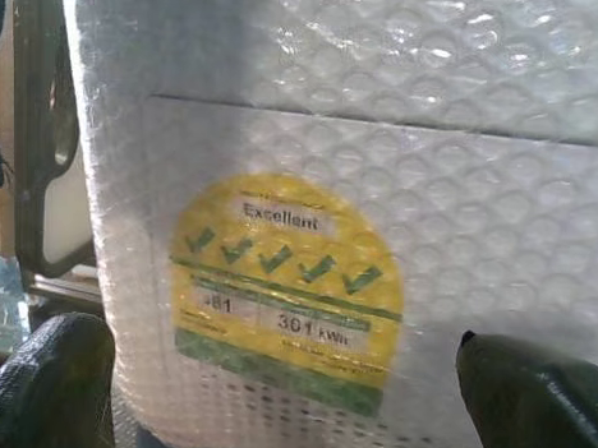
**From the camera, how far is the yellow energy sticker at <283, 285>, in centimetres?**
17.1 cm.

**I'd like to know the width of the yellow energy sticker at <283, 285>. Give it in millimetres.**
80 mm.

